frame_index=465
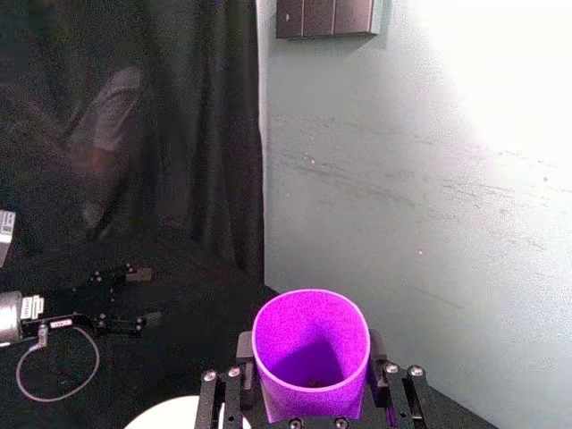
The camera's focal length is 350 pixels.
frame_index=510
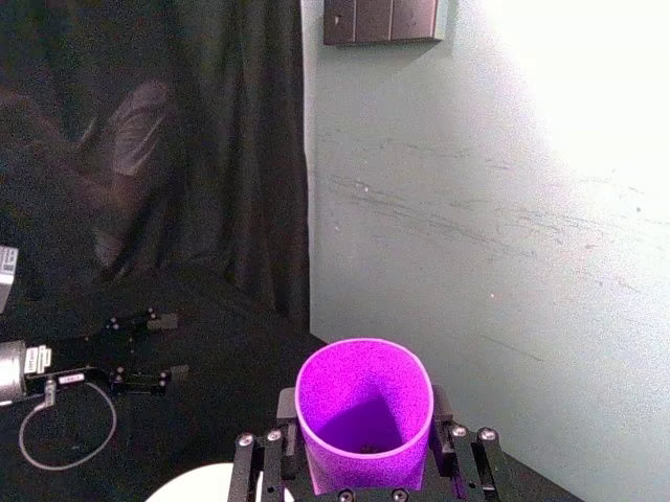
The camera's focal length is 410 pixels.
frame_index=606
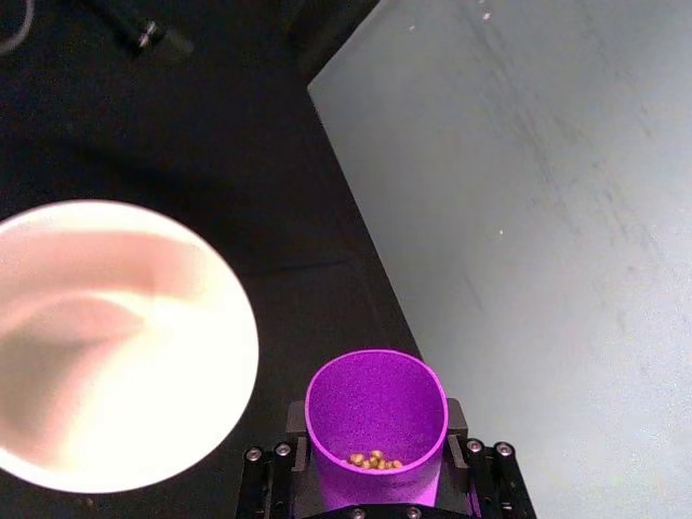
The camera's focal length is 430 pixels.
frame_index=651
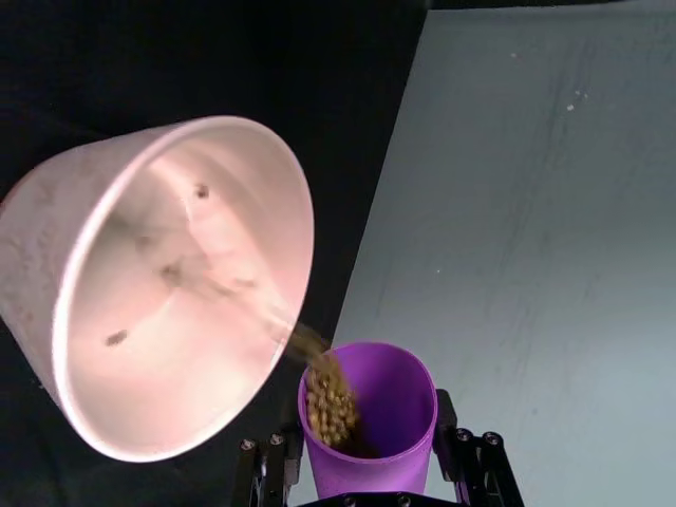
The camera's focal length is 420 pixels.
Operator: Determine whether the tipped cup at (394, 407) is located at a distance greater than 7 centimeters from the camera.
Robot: Yes.
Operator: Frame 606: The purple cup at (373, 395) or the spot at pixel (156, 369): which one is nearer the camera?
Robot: purple cup at (373, 395)
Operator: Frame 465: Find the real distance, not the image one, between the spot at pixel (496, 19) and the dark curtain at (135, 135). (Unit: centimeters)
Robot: 75.7
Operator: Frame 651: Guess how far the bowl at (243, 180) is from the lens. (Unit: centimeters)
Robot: 19.7
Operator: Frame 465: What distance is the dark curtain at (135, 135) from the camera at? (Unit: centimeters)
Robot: 83.3
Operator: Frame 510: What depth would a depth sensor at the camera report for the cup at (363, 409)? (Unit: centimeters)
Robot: 16.9
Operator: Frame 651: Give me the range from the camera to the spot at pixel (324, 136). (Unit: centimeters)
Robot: 35.4
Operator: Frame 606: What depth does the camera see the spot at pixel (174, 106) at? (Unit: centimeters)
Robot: 38.0
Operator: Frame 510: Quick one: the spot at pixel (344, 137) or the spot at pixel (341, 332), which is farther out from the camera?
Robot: spot at pixel (341, 332)
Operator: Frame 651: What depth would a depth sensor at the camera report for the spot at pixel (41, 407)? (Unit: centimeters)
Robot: 19.1
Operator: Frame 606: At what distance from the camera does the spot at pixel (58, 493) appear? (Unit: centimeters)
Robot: 21.8
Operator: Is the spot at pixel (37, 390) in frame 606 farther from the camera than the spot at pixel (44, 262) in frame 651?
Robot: Yes.
